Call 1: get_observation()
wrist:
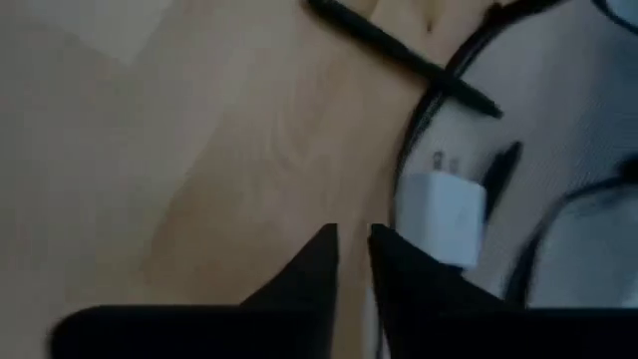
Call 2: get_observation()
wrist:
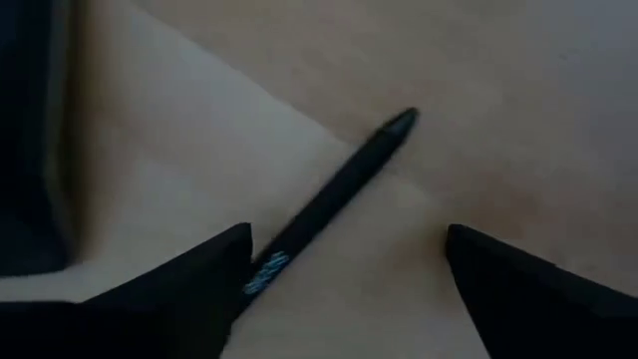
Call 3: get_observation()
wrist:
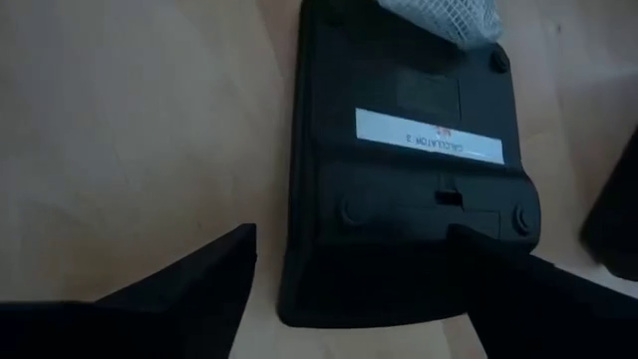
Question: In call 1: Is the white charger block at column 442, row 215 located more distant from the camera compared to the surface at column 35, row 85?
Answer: Yes.

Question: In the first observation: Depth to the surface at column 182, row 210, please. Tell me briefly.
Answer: That's 142 mm.

